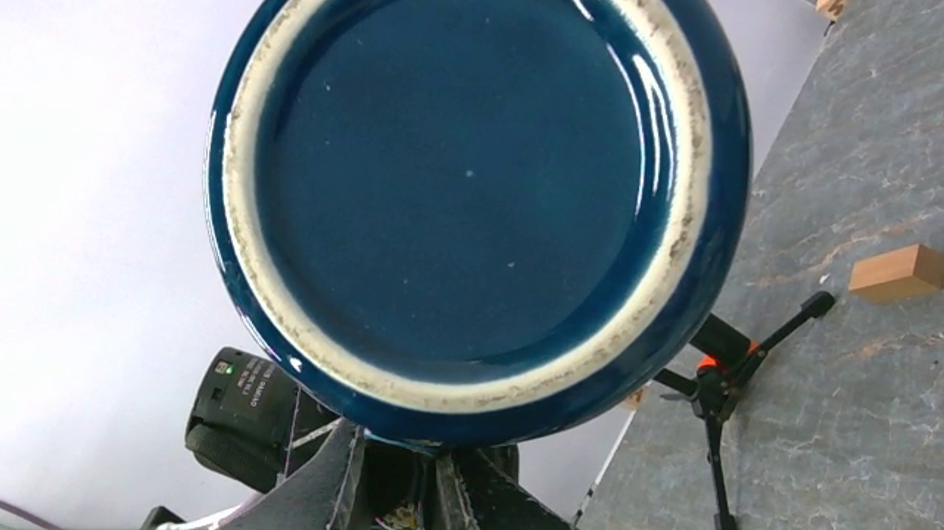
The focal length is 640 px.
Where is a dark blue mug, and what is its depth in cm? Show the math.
Location: (479, 167)
Edges: (209, 218), (742, 218)
Span in the image = 742 - 209 = 533 px
Actual span: about 7.9 cm
Depth = focal length * actual span / span in the image = 640 * 7.9 / 533 = 9.5 cm
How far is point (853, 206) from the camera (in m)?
0.529
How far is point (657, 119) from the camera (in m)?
0.091
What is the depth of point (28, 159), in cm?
71.7
